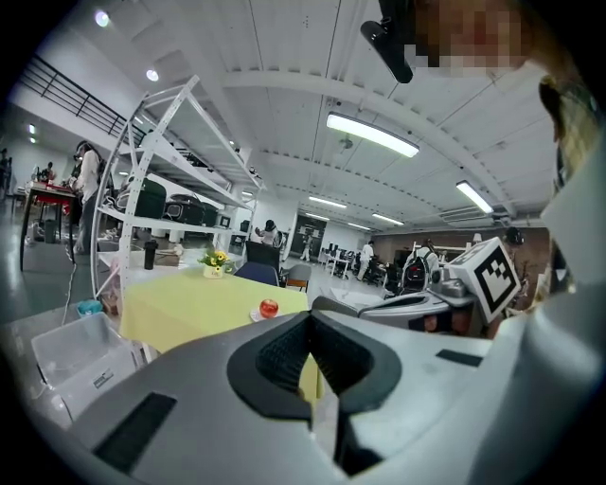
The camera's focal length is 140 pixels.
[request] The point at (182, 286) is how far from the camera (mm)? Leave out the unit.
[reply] 570
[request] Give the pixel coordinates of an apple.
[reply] (269, 308)
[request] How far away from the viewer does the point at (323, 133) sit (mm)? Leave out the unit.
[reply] 2041
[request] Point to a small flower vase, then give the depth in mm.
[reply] (217, 265), 787 mm
